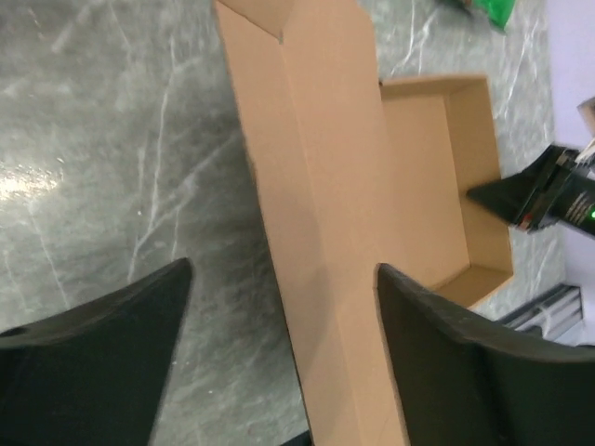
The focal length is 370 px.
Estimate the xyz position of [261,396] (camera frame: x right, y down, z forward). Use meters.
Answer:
(-0.033, 0.162, 0.342)

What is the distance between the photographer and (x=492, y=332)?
0.079 meters

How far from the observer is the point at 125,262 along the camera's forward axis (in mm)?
278

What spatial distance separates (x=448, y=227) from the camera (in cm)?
48.9

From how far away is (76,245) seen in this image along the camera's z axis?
0.854 ft

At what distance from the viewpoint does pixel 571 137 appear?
26.99 inches

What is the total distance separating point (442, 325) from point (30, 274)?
0.884 feet

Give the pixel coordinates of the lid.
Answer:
(321, 214)

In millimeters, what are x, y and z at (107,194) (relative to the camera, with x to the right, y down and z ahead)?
(-141, -23, 271)

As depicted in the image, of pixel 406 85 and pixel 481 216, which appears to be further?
pixel 481 216

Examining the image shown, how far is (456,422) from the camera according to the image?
0.073 metres

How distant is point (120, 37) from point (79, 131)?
0.263 feet

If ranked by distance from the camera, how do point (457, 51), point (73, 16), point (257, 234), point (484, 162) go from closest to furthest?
point (73, 16)
point (257, 234)
point (484, 162)
point (457, 51)

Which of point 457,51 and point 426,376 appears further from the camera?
point 457,51

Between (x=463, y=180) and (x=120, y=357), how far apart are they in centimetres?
49.4

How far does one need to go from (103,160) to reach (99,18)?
0.347ft

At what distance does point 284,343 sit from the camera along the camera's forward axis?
356 mm

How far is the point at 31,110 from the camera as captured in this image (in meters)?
0.246
